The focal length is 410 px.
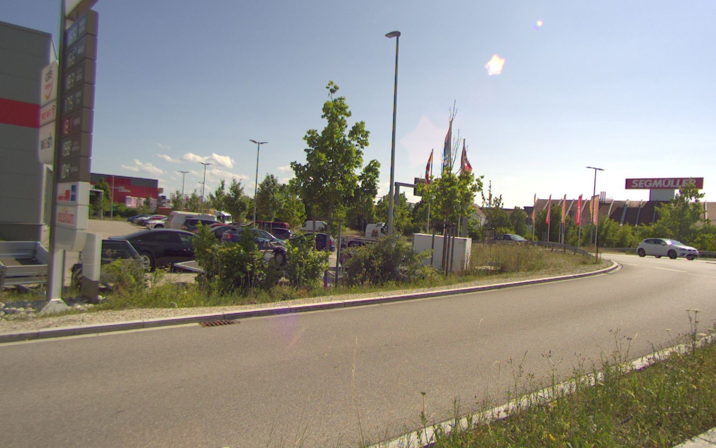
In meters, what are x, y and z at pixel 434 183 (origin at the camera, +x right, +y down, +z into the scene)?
(2.65, -1.32, 14.23)

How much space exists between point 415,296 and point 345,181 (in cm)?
388

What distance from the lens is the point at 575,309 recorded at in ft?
23.9

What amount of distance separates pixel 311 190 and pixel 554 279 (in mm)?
7055

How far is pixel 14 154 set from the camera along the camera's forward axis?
18268 millimetres

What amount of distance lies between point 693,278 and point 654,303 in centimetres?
604

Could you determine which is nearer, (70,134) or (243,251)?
(70,134)

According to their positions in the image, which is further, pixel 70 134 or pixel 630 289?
pixel 630 289

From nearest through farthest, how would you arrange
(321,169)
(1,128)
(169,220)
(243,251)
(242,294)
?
(242,294), (243,251), (321,169), (1,128), (169,220)

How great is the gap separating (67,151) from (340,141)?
20.7 ft

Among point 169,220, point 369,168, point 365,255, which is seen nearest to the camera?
point 369,168

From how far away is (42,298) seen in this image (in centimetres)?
776

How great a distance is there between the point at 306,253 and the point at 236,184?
27.8 metres

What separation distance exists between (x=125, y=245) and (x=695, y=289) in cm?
1488

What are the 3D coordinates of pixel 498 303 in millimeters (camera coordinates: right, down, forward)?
(2618, 1429, 7674)

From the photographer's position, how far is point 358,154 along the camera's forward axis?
11849mm

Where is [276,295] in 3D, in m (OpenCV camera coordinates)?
(-1.56, 1.31, 7.99)

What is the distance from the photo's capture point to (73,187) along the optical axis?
6.69 metres

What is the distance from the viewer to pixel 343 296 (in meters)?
7.69

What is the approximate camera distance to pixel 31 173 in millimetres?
18613

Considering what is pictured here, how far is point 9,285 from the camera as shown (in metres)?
10.4

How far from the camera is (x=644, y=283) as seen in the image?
35.1 feet

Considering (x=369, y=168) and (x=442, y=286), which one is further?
(x=369, y=168)
